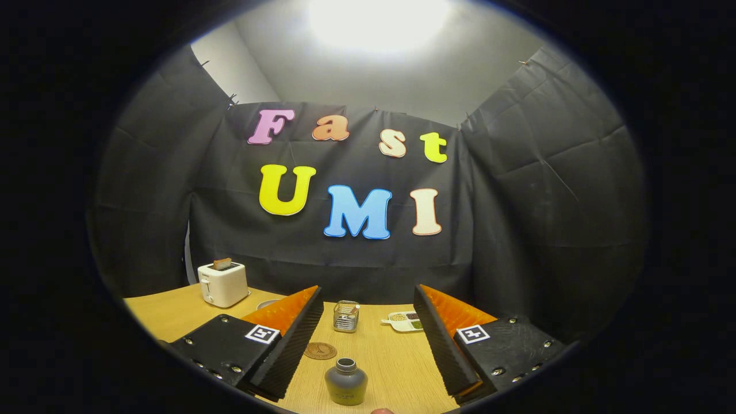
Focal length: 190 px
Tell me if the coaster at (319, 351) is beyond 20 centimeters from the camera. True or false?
True
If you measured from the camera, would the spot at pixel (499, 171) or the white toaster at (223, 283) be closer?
white toaster at (223, 283)
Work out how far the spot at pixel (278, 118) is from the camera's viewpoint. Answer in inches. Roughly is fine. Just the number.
42
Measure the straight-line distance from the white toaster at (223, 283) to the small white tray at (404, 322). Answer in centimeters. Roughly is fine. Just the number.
67
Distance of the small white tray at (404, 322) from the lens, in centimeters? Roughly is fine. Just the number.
54
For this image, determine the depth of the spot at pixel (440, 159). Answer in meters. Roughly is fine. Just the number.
0.99
